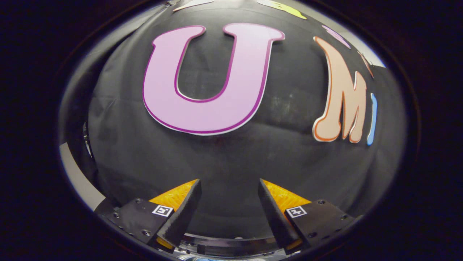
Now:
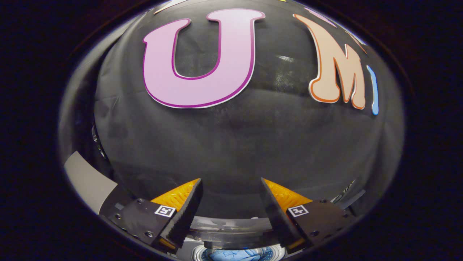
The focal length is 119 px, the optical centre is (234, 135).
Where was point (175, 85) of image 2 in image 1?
[175, 104]
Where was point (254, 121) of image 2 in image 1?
[250, 155]
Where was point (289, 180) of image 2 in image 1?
hidden
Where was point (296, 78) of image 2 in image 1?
[301, 115]
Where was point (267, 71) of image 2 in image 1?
[274, 105]
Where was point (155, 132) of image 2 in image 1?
[146, 148]
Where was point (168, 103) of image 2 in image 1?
[164, 122]
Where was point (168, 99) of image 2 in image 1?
[165, 117]
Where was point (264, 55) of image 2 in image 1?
[275, 86]
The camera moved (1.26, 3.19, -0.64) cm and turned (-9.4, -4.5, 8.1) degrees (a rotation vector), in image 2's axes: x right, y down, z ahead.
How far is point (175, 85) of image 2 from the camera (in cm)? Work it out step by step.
In image 1: (175, 104)
Lens distortion: too large to triangulate
Depth: about 19.0 cm
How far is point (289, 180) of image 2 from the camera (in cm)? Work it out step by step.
In image 1: hidden, so can't triangulate
Depth: about 32.0 cm
